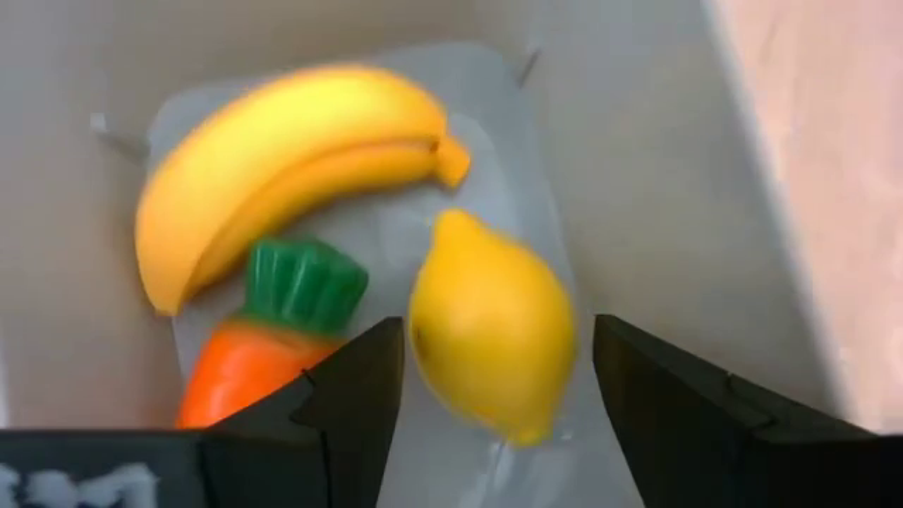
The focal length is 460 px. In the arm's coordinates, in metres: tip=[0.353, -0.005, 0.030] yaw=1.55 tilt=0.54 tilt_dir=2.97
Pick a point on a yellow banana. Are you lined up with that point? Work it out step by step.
Yellow banana: at (270, 157)
Going straight down, the gripper lands at: (498, 334)
Gap right in the picture ≈ -0.056 m
Gap up in the picture ≈ 0.043 m
Picture right, in the arm's axes = (cos(yaw), sin(yaw)) = (cos(1.55), sin(1.55)) = (0.021, 1.000)
Picture up, in the arm's axes = (-sin(yaw), cos(yaw)) = (-1.000, 0.021)
Move = gap right × picture right + gap up × picture up = -0.056 × (0.021, 1.000) + 0.043 × (-1.000, 0.021) = (-0.044, -0.055) m
New position = tip + move = (0.353, -0.005) + (-0.044, -0.055) = (0.309, -0.060) m
Length of the move = √((-0.044)² + (-0.055)²) = 0.070 m
Lined up (within 0.02 m)? 0.070 ≥ 0.02, so no
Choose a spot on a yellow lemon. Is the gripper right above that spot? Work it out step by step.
Yellow lemon: at (494, 325)
Going straight down, the gripper lands at: (498, 334)
Gap right in the picture ≈ -0.002 m
Gap up in the picture ≈ 0.002 m
Picture right, in the arm's axes = (cos(yaw), sin(yaw)) = (cos(1.55), sin(1.55)) = (0.021, 1.000)
Picture up, in the arm's axes = (-sin(yaw), cos(yaw)) = (-1.000, 0.021)
Move = gap right × picture right + gap up × picture up = -0.002 × (0.021, 1.000) + 0.002 × (-1.000, 0.021) = (-0.002, -0.002) m
New position = tip + move = (0.353, -0.005) + (-0.002, -0.002) = (0.351, -0.007) m
Length of the move = √((-0.002)² + (-0.002)²) = 0.003 m
Lined up (within 0.02 m)? 0.003 < 0.02, so yes
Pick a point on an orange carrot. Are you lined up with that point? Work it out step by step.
Orange carrot: at (241, 369)
Going straight down, the gripper lands at: (498, 334)
Gap right in the picture ≈ -0.057 m
Gap up in the picture ≈ -0.007 m
Picture right, in the arm's axes = (cos(yaw), sin(yaw)) = (cos(1.55), sin(1.55)) = (0.021, 1.000)
Picture up, in the arm's axes = (-sin(yaw), cos(yaw)) = (-1.000, 0.021)
Move = gap right × picture right + gap up × picture up = -0.057 × (0.021, 1.000) + (-0.007) × (-1.000, 0.021) = (0.006, -0.057) m
New position = tip + move = (0.353, -0.005) + (0.006, -0.057) = (0.359, -0.062) m
Length of the move = √(0.006² + (-0.057)²) = 0.057 m
Lined up (within 0.02 m)? 0.057 ≥ 0.02, so no
